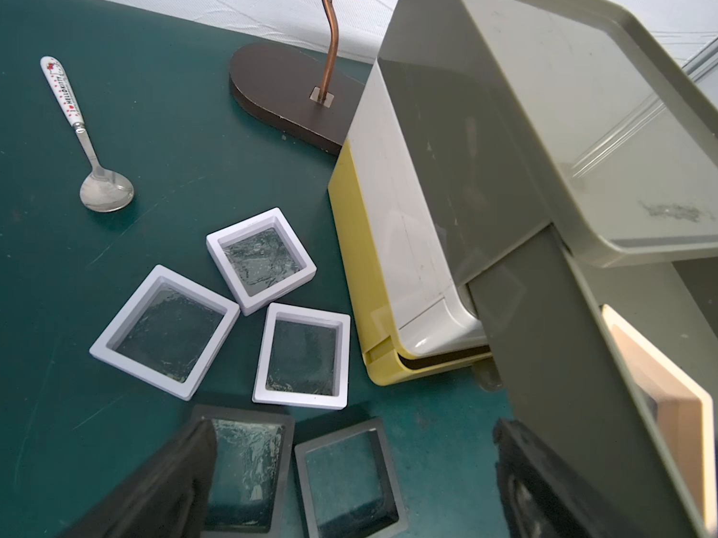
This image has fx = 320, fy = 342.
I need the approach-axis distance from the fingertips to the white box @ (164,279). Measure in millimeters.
Close to 147mm.
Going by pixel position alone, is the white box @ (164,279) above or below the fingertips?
The white box @ (164,279) appears above the fingertips in the picture.
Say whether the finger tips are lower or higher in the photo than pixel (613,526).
In the photo, the finger tips appear higher than pixel (613,526).
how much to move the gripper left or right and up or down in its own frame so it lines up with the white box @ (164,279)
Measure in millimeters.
You'd move 144mm left and 34mm down.
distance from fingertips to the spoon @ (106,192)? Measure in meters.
The gap is 0.275m.
